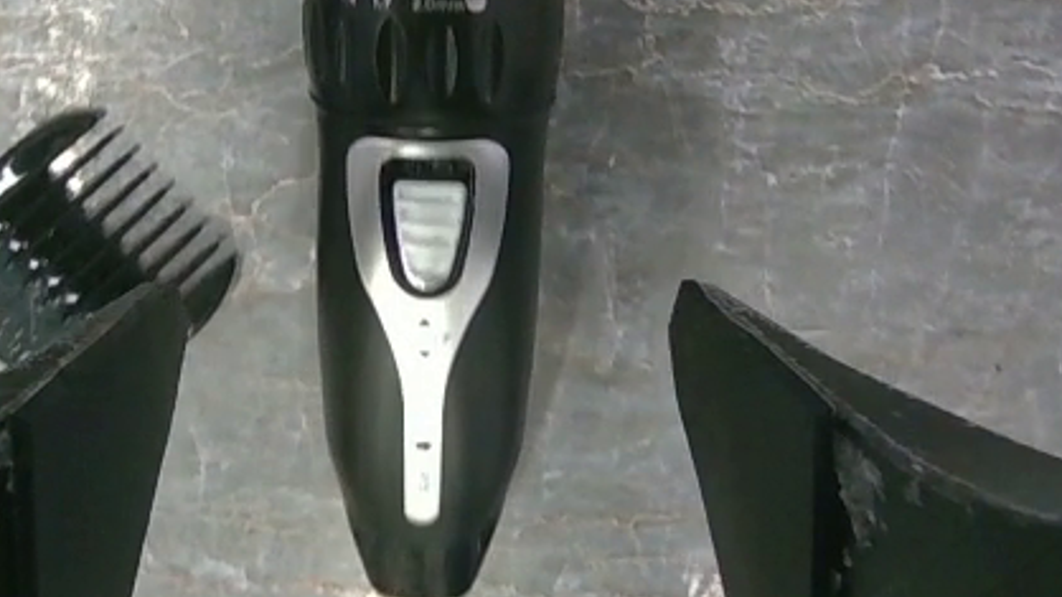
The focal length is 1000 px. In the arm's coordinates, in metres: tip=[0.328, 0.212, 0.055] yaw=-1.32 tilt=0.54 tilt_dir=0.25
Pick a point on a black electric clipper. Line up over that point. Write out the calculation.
Black electric clipper: at (430, 146)
Going straight down, the gripper lands at: (427, 293)
Offset right in the image ~ 0.001 m
Offset up in the image ~ 0.024 m
Image right, in the arm's axes = (cos(yaw), sin(yaw)) = (cos(-1.32), sin(-1.32)) = (0.248, -0.969)
Image up, in the arm's axes = (-sin(yaw), cos(yaw)) = (0.969, 0.248)
Move = offset right * image right + offset up * image up = 0.001 * (0.248, -0.969) + 0.024 * (0.969, 0.248) = (0.024, 0.005) m
New position = tip + move = (0.328, 0.212) + (0.024, 0.005) = (0.352, 0.217) m
Distance to move = sqrt(0.024**2 + 0.005**2) = 0.025 m
Lined up before the move (within 0.02 m)? 0.025 >= 0.02, so no
